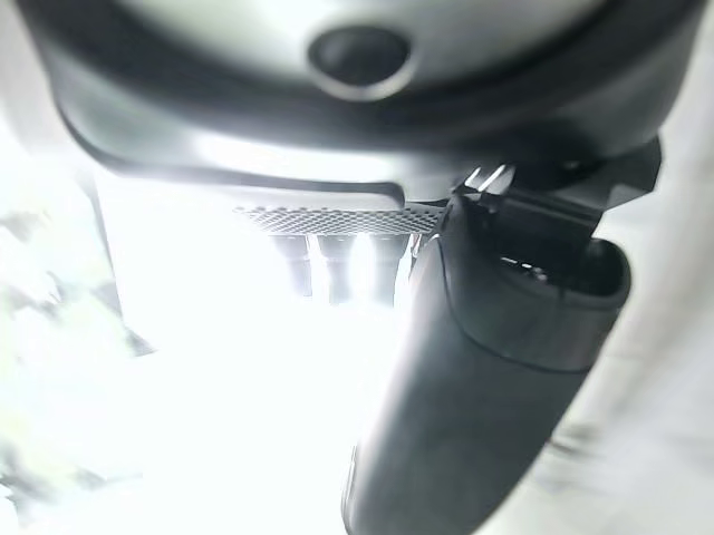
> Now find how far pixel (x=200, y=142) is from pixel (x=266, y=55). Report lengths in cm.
1.8 cm
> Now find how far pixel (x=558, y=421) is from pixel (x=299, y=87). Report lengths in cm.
8.0 cm
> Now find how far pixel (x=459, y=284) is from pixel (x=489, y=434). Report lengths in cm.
3.6 cm
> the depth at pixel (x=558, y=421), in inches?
2.8 in or so.
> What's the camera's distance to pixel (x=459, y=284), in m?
Its depth is about 0.066 m.
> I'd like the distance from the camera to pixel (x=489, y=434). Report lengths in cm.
7.5 cm, roughly.
